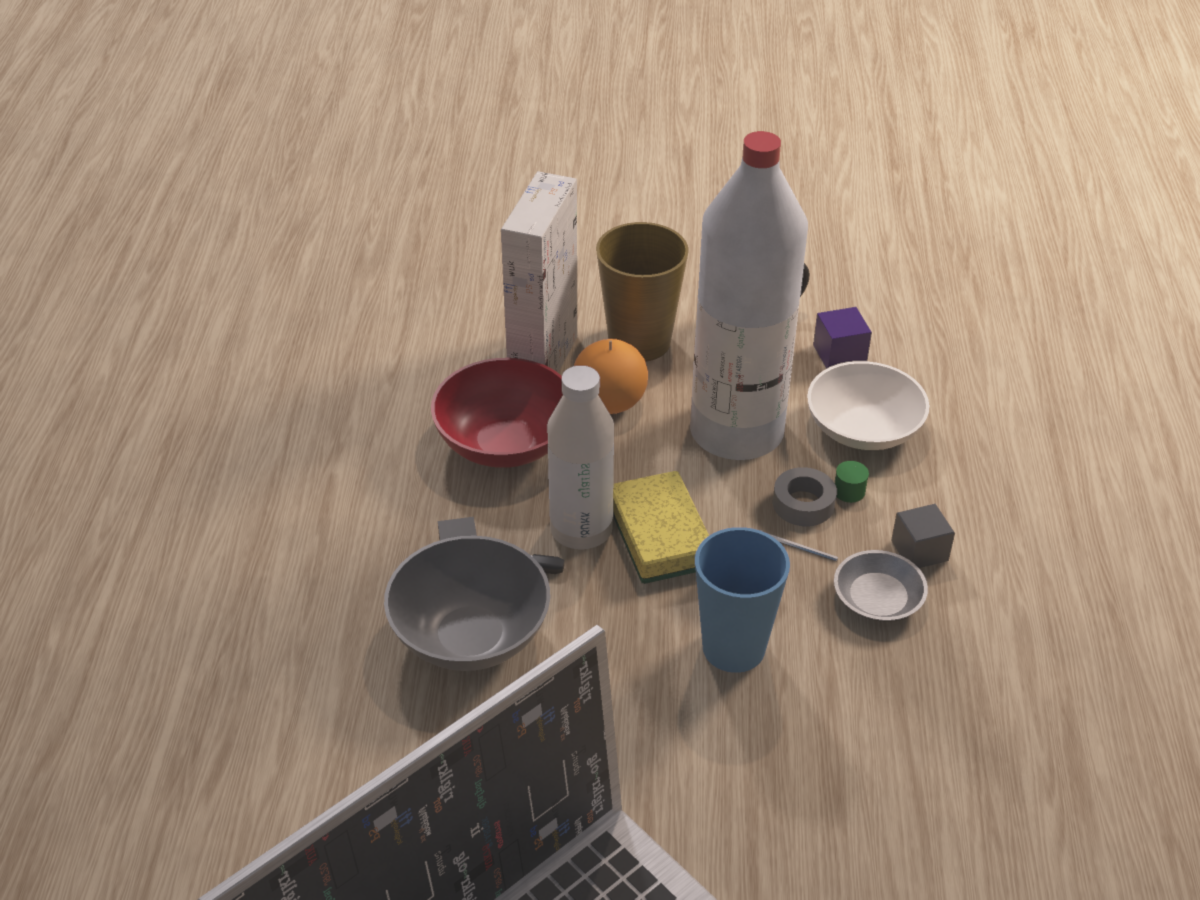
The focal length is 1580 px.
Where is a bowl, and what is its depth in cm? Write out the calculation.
Position in the image: (880, 585)
Opposite edges: (836, 570), (924, 599)
Size in the image = sqrt((924 - 836)**2 + (599 - 570)**2) = 93 px
Real size ~ 7.6 cm
Depth = focal length * real size / size in the image = 1580 * 7.6 / 93 = 129.1 cm
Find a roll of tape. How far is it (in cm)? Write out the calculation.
Position in the image: (801, 508)
Opposite edges: (774, 492), (834, 501)
Size in the image = sqrt((834 - 774)**2 + (501 - 492)**2) = 61 px
Real size ~ 5.3 cm
Depth = focal length * real size / size in the image = 1580 * 5.3 / 61 = 137.3 cm
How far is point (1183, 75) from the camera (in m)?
1.940
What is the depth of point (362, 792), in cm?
94.8
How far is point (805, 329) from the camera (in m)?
1.579
